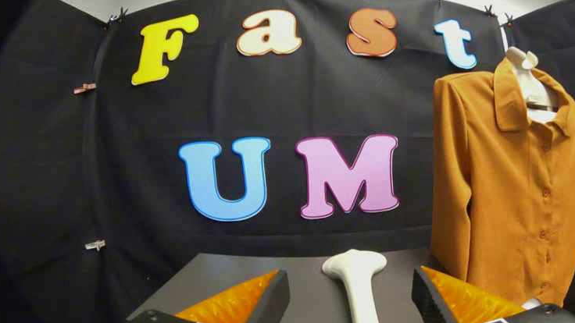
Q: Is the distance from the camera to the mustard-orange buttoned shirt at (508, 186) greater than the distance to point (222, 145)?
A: nope
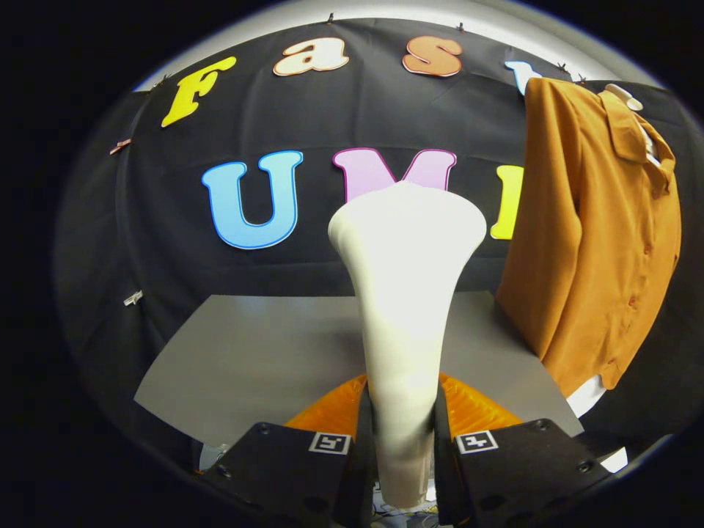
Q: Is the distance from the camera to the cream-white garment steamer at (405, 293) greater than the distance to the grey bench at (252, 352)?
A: nope
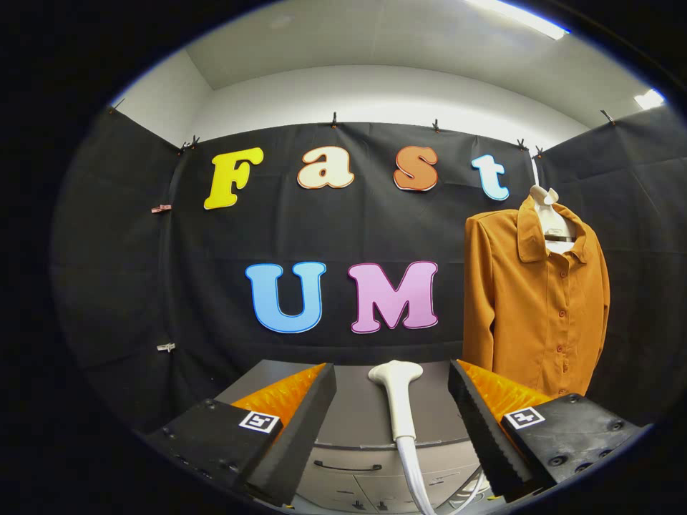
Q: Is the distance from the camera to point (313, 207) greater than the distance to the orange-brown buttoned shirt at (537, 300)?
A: yep
